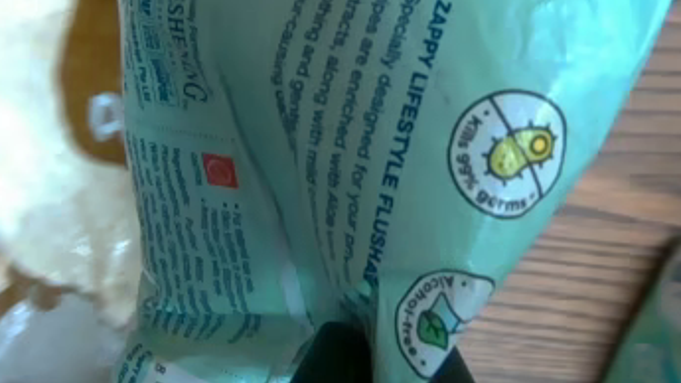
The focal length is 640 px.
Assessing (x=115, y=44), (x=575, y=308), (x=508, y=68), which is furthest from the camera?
(x=575, y=308)

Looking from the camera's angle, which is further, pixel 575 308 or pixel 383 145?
pixel 575 308

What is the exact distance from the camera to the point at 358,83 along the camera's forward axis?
0.228 feet

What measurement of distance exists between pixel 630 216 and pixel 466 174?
6.54 inches

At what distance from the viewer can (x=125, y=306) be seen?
20.4 cm

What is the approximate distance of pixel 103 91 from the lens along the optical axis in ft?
0.636

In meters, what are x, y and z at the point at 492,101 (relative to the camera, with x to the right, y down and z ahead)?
(0.015, -0.009, 0.063)

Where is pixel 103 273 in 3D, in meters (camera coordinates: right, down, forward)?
(-0.073, 0.025, 0.206)

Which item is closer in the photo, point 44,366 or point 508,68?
point 508,68

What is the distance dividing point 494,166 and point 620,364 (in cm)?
17.7

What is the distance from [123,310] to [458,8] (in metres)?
0.170

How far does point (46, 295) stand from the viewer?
207 mm

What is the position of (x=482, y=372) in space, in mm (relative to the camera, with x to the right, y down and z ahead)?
(49, 61, 222)

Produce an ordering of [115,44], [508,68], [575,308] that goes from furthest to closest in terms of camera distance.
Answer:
1. [575,308]
2. [115,44]
3. [508,68]

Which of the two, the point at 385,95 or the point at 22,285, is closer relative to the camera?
the point at 385,95

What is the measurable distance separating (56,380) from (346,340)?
13.5 centimetres

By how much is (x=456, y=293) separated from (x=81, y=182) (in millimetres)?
160

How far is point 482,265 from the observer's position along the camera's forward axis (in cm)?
6.9

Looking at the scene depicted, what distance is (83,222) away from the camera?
0.668ft

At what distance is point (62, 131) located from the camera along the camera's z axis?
0.197m

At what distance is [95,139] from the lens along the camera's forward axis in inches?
7.79

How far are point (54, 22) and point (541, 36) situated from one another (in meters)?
0.168

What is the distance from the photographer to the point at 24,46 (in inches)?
7.54
